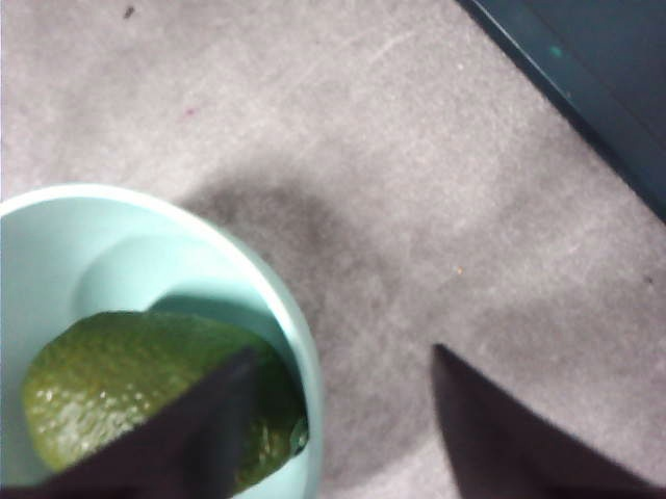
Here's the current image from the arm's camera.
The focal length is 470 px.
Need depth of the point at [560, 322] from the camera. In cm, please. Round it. ~15 centimeters
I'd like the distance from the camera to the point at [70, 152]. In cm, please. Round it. ~18 centimeters
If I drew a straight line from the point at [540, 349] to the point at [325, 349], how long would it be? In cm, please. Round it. ~7 centimeters
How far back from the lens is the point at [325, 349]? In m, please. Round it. ~0.17 meters
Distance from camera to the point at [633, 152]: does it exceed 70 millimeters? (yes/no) yes
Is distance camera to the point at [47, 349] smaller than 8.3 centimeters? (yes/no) no
